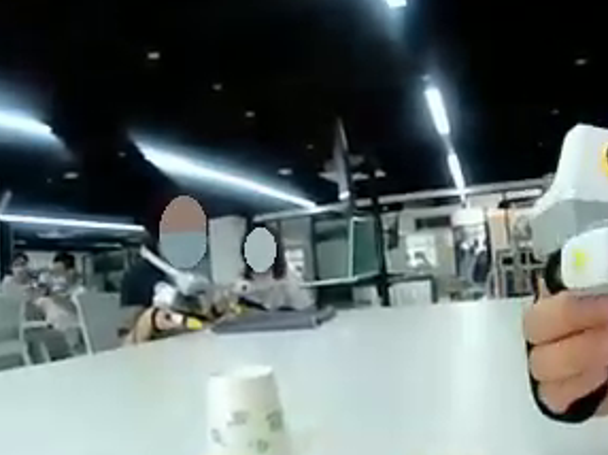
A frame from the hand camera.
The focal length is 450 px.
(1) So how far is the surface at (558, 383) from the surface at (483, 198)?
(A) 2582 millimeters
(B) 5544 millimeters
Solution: (B) 5544 millimeters
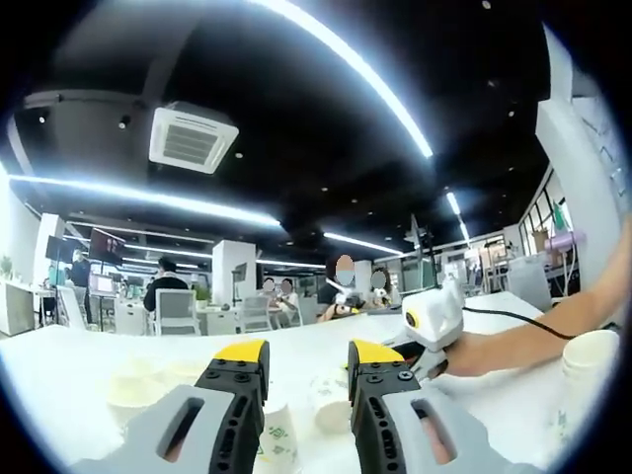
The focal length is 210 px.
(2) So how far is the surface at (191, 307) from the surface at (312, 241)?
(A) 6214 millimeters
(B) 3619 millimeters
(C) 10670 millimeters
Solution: (B) 3619 millimeters
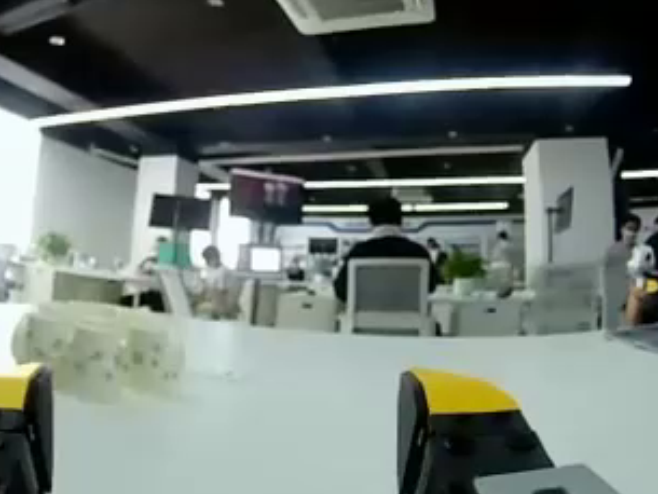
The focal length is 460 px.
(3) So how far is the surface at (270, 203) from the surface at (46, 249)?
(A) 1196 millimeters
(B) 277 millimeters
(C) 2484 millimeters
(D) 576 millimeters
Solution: (C) 2484 millimeters
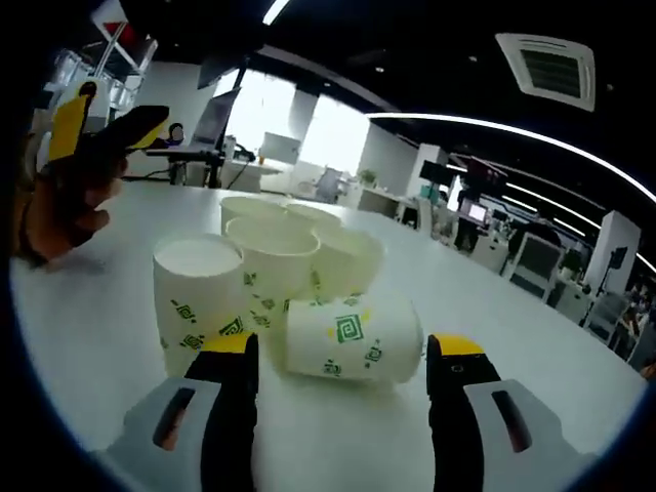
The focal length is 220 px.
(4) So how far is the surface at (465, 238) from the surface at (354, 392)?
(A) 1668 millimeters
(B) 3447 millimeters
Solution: (B) 3447 millimeters
